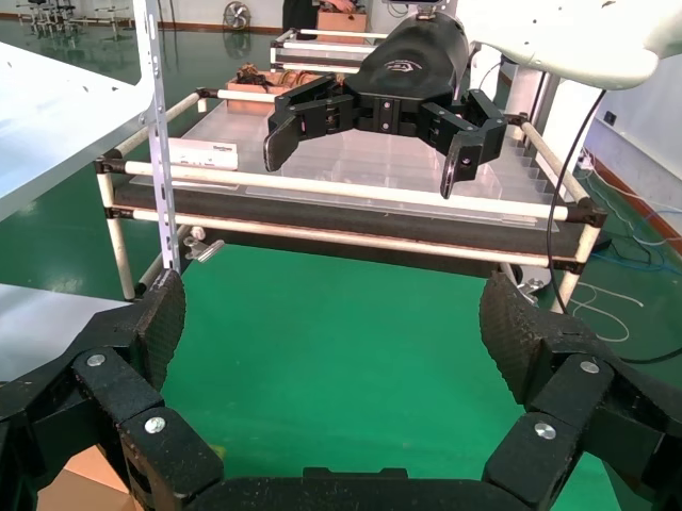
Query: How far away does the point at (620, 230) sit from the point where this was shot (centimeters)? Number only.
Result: 266.8
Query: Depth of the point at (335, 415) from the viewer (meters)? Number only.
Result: 0.548
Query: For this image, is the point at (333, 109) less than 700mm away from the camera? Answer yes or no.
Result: Yes
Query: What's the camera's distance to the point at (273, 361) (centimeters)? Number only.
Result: 61.0
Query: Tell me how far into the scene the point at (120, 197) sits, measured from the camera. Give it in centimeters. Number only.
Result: 102.9
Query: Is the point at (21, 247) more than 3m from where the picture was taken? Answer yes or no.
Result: No
